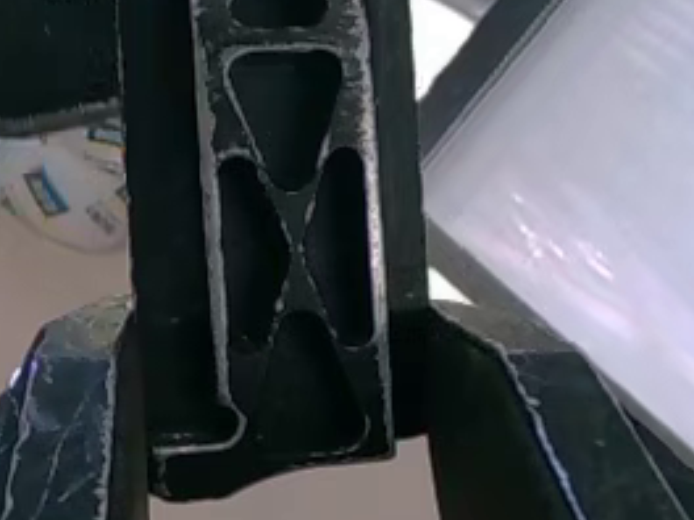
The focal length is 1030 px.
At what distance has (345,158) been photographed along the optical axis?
3.61 inches

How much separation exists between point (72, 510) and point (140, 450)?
0.016m

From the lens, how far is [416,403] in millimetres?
95

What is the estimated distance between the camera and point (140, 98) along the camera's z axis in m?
0.093

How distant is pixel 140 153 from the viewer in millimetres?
93

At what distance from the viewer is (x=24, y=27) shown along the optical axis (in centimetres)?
13.2

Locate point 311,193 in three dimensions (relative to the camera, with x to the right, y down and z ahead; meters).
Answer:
(-0.003, -0.006, 0.090)

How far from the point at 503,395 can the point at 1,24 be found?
8.8 centimetres

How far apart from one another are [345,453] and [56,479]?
0.107 ft

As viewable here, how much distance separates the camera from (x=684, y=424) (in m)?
0.667

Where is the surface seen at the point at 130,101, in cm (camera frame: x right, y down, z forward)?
(-2.0, -1.5, 9.3)

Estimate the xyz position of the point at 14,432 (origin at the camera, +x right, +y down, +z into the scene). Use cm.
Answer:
(-2.3, 1.2, 7.0)

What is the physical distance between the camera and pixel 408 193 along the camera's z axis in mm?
95

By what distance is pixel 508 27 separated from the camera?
72.0cm

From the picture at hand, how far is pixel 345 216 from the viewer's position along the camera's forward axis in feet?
0.303

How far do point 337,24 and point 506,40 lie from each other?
0.651 m

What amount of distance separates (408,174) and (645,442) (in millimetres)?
33
